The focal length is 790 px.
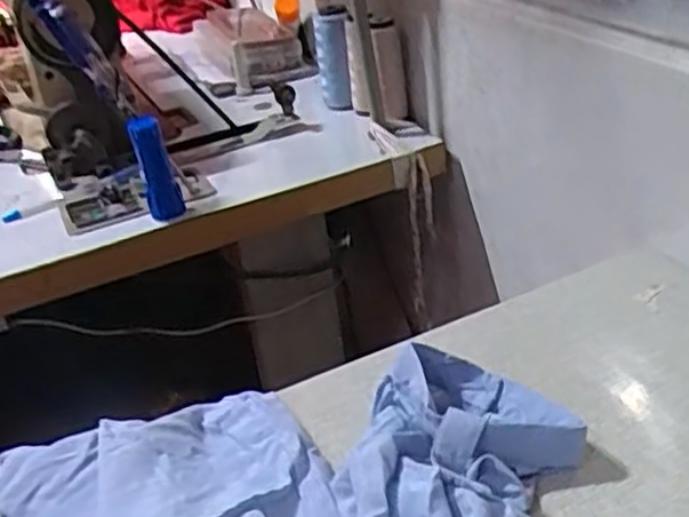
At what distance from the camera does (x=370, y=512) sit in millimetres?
384

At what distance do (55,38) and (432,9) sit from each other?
0.378 m

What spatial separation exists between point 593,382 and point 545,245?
0.948 feet

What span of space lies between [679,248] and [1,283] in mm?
588

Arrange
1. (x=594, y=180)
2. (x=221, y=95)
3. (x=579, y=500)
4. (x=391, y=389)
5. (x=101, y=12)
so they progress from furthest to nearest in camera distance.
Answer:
1. (x=221, y=95)
2. (x=101, y=12)
3. (x=594, y=180)
4. (x=391, y=389)
5. (x=579, y=500)

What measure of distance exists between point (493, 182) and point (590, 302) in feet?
0.903

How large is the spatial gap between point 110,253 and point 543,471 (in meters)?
0.496

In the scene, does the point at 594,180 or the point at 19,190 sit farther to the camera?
the point at 19,190

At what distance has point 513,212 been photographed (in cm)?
81.5

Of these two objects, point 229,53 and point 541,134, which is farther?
point 229,53

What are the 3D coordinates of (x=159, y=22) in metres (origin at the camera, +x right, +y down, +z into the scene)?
(-0.300, -0.385, 1.361)

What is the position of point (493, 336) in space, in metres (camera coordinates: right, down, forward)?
(0.108, 0.057, 0.563)

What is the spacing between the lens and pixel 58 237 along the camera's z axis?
781 millimetres

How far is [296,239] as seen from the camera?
95.8 centimetres

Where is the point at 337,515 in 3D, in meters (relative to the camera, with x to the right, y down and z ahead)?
(-0.004, 0.137, 0.416)

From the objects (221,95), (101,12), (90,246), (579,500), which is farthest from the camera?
(221,95)

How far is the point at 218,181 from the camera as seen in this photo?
0.867m

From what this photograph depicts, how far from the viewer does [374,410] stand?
1.634 feet

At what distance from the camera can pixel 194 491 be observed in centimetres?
42.8

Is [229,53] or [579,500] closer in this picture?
[579,500]

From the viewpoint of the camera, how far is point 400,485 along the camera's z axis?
405mm

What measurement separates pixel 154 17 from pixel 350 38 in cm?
54.4

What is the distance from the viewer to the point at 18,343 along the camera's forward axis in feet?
3.655
